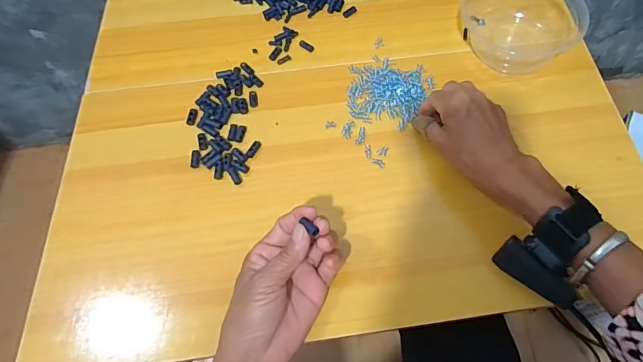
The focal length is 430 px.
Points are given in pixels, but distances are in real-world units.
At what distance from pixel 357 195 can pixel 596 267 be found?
22.0 cm

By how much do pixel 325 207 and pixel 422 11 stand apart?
0.284 m

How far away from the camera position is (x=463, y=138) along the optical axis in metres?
0.365

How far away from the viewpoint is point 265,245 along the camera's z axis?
38.3cm

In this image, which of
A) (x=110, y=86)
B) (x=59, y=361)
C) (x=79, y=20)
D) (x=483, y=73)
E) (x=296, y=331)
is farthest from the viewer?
(x=79, y=20)

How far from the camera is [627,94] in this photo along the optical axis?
95.9 cm

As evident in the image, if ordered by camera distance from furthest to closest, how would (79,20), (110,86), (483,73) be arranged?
(79,20) → (110,86) → (483,73)

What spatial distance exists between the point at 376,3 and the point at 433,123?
8.44 inches

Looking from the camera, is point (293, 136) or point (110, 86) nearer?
point (293, 136)

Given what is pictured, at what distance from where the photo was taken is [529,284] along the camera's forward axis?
13.89 inches

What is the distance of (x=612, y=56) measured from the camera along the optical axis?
3.108 feet

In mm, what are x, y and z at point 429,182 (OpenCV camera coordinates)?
(111, 1, 421)

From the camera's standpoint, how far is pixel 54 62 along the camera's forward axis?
0.913 meters

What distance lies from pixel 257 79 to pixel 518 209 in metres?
0.323

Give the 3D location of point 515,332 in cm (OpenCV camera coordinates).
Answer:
(37.6, 29.0, 80.4)

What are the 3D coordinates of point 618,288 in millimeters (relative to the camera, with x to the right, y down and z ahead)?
(211, 77, 284)

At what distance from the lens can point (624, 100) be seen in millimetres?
952

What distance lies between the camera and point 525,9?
47.6cm

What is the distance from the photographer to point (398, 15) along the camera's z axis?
52.1 centimetres

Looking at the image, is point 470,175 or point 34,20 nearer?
point 470,175

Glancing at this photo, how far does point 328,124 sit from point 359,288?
178mm

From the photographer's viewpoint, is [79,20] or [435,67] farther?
[79,20]

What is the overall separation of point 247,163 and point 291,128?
0.060 metres
